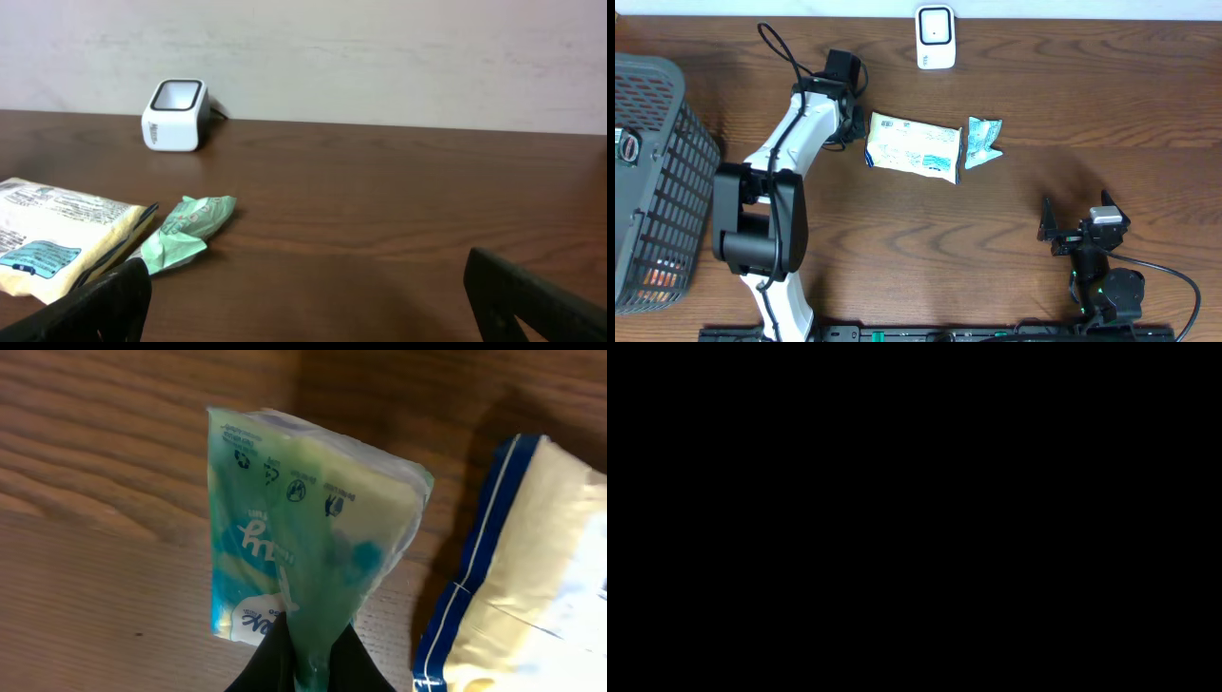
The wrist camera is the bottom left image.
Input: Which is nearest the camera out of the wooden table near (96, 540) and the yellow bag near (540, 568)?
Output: yellow bag
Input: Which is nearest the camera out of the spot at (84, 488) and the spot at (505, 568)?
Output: spot at (505, 568)
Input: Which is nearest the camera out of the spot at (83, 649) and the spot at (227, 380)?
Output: spot at (227, 380)
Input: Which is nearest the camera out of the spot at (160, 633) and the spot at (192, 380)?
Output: spot at (192, 380)
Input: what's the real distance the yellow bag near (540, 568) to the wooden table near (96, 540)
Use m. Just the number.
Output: 0.189
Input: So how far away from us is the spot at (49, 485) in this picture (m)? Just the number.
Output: 0.148
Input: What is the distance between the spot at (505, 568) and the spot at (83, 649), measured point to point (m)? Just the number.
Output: 0.208
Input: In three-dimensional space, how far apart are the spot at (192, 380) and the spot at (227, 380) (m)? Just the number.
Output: 0.015
